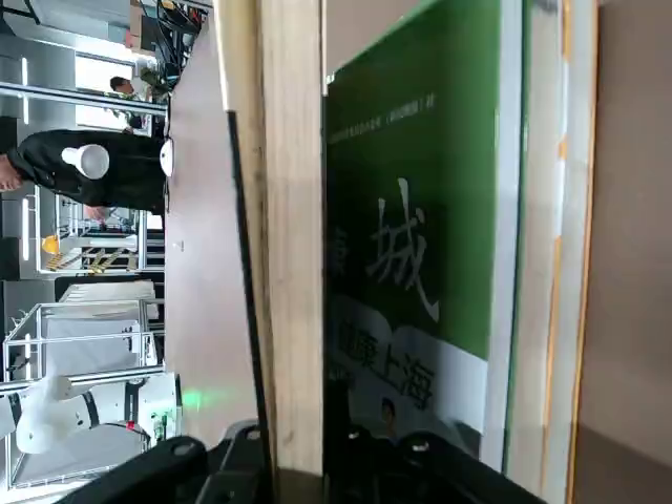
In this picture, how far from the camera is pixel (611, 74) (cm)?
13 centimetres.
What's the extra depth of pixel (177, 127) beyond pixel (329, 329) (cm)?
120 centimetres.
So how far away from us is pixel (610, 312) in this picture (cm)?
13 centimetres.
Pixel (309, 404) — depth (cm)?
9 centimetres.
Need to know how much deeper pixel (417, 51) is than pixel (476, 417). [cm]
2 centimetres.
